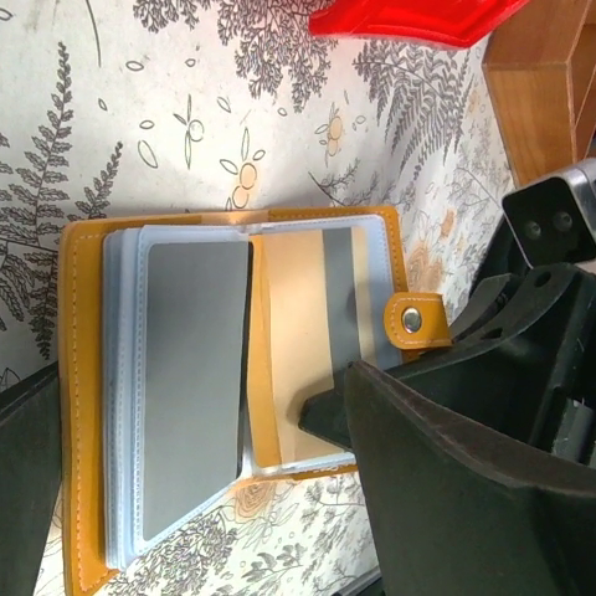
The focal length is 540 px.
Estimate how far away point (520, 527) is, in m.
0.064
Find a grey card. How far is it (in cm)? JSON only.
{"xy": [198, 270], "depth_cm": 15.2}
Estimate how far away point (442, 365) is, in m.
0.198
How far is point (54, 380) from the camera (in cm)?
12.8
